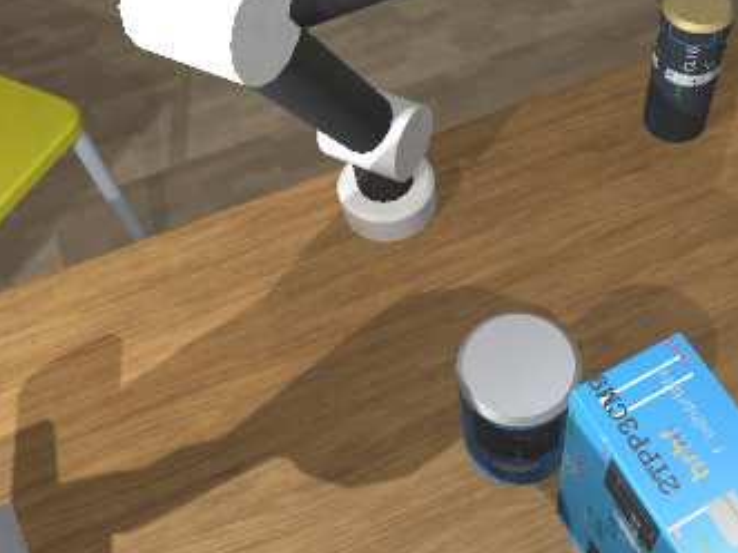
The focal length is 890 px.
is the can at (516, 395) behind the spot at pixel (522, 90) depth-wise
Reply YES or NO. NO
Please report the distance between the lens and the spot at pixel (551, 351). 524 mm
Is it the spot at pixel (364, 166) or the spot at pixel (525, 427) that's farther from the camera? the spot at pixel (364, 166)
